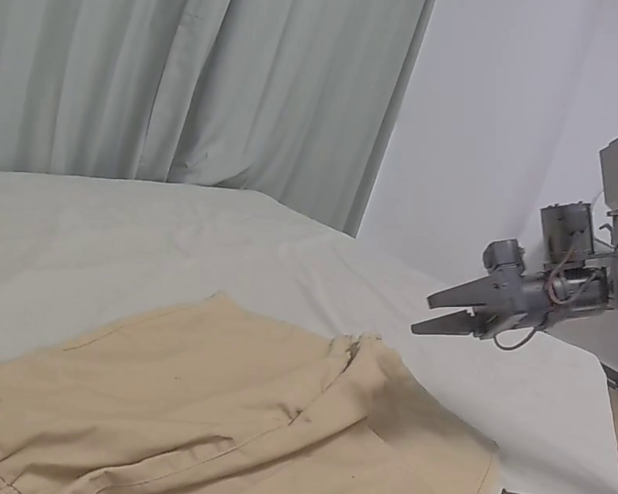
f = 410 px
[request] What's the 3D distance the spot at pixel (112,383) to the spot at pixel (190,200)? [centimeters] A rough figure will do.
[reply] I get 95 cm.
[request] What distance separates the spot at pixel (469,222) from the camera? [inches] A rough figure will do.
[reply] Close to 86 in.
